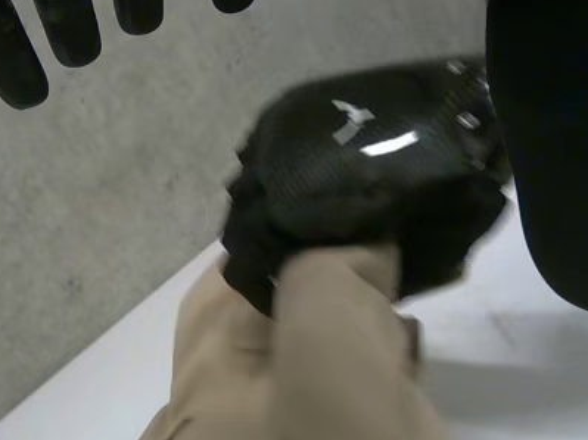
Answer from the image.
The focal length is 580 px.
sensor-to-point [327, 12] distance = 111.4 cm
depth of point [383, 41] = 124.1 cm
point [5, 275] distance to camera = 63.7 cm
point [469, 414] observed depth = 32.2 cm
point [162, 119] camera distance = 81.8 cm
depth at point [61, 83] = 71.3 cm
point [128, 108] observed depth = 78.0 cm
